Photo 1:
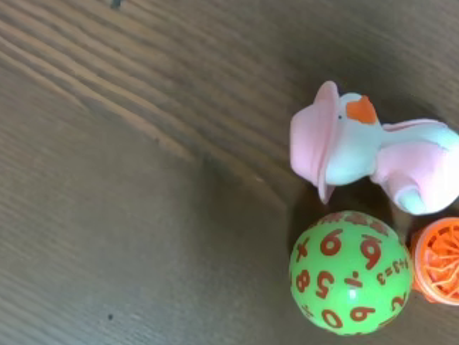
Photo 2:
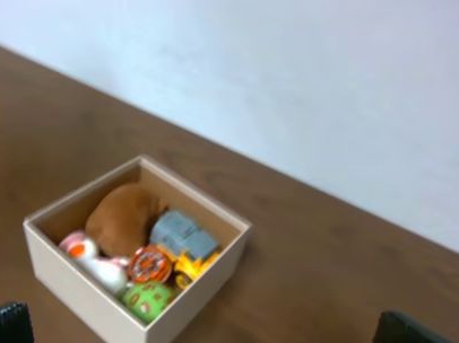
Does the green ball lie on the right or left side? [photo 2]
left
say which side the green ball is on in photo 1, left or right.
right
